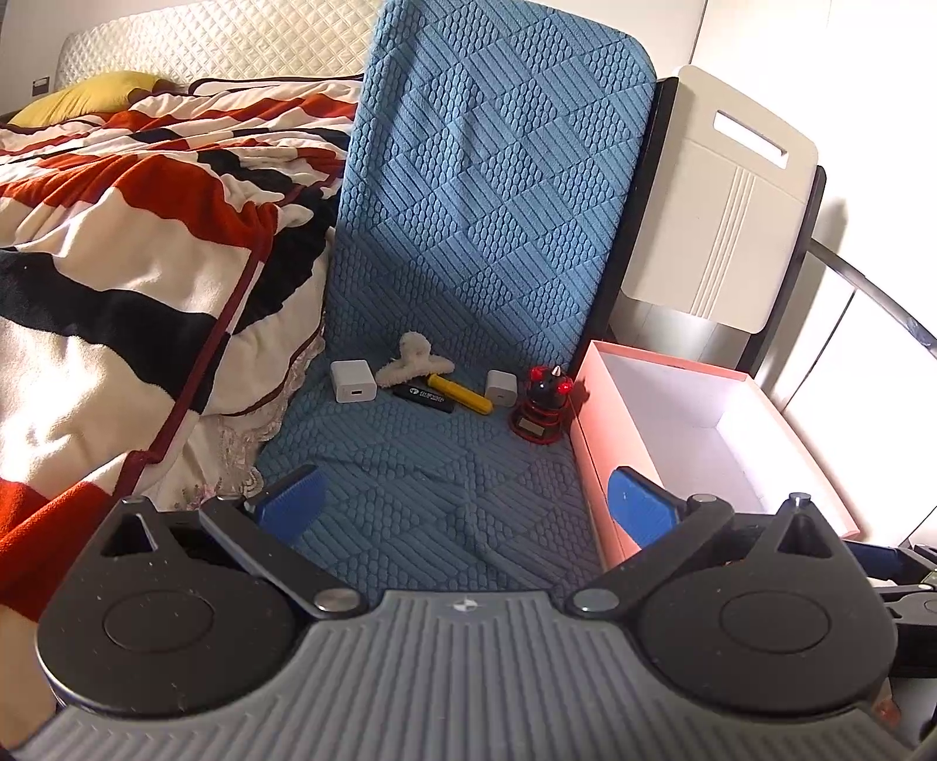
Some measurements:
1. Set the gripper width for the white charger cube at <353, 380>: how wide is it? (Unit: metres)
0.054 metres
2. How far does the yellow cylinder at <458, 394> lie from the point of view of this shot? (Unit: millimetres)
585 millimetres
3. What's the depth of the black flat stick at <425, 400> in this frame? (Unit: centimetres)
56.8 centimetres
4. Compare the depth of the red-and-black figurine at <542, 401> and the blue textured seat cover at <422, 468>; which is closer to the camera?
The blue textured seat cover
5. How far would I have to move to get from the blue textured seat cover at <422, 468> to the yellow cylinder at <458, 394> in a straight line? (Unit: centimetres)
14.3 centimetres
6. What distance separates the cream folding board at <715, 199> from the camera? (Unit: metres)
0.507 metres
